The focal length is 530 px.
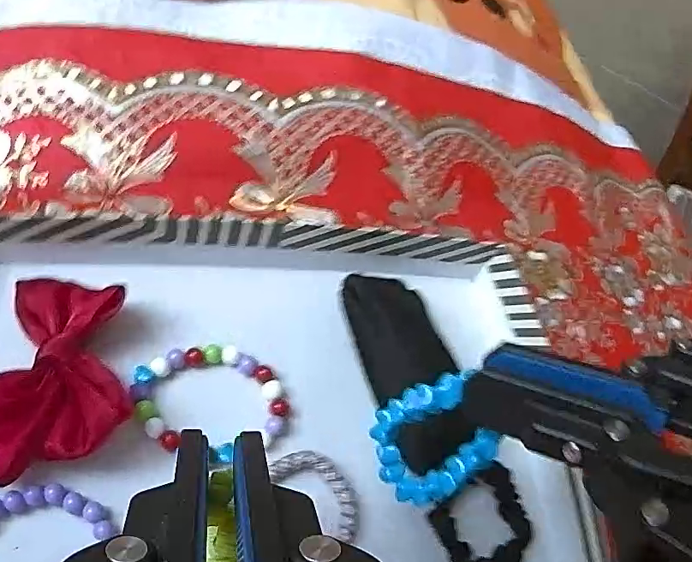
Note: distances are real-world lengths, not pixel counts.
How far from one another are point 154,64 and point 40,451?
0.867ft

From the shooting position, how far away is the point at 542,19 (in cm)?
57.4

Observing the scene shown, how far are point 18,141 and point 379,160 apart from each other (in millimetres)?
243

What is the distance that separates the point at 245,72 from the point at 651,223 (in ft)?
1.45

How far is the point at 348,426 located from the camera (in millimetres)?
254

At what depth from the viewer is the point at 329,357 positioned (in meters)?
0.27

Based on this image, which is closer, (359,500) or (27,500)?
(27,500)

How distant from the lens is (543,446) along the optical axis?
13.0cm

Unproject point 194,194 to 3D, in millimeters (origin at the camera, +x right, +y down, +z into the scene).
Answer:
(-90, -53, 310)

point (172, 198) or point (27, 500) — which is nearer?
point (27, 500)

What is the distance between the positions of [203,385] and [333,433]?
67mm

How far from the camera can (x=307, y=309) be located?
286 mm

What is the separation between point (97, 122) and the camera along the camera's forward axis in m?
0.29

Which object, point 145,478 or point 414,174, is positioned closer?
point 145,478

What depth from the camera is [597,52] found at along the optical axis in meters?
0.82

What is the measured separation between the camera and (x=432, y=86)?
0.41 metres

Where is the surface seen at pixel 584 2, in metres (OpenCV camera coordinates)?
(0.425, -0.458, 0.733)

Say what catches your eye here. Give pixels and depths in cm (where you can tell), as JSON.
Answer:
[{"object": "white tray", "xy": [223, 233], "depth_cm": 26.4}, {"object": "red bow", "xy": [44, 386], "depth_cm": 18.8}, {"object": "silver bracelet", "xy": [337, 482]}, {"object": "blue bead bracelet", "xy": [426, 448]}, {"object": "mixed-colour bead bracelet", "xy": [192, 355]}, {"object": "black pouch", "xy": [395, 337], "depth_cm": 26.0}]
